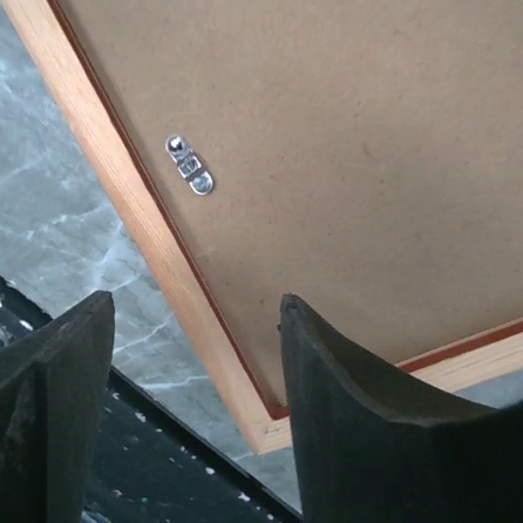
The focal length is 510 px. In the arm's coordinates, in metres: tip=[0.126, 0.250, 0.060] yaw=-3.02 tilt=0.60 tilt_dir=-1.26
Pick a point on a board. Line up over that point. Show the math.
Board: pixel (432, 113)
Going straight down, the gripper lands at: (218, 253)
Offset right in the image ≈ 0.074 m
Offset up in the image ≈ 0.052 m
Image right, in the arm's axes = (cos(yaw), sin(yaw)) = (cos(-3.02), sin(-3.02)) = (-0.993, -0.121)
Image up, in the arm's axes = (-sin(yaw), cos(yaw)) = (0.121, -0.993)
Move = offset right × image right + offset up × image up = 0.074 × (-0.993, -0.121) + 0.052 × (0.121, -0.993) = (-0.067, -0.061) m
Goal = tip + move = (0.126, 0.250) + (-0.067, -0.061) = (0.059, 0.189) m
Distance to move = √((-0.067)² + (-0.061)²) = 0.091 m
Lined up before moving (within 0.02 m)? 0.091 ≥ 0.02, so no
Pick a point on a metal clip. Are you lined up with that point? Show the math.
Metal clip: pixel (190, 168)
Going straight down, the gripper lands at: (218, 253)
Offset right in the image ≈ -0.009 m
Offset up in the image ≈ 0.033 m
Image right, in the arm's axes = (cos(yaw), sin(yaw)) = (cos(-3.02), sin(-3.02)) = (-0.993, -0.121)
Image up, in the arm's axes = (-sin(yaw), cos(yaw)) = (0.121, -0.993)
Move = offset right × image right + offset up × image up = -0.009 × (-0.993, -0.121) + 0.033 × (0.121, -0.993) = (0.013, -0.032) m
Goal = tip + move = (0.126, 0.250) + (0.013, -0.032) = (0.139, 0.218) m
Distance to move = √(0.013² + (-0.032)²) = 0.035 m
Lined up (within 0.02 m)? 0.035 ≥ 0.02, so no
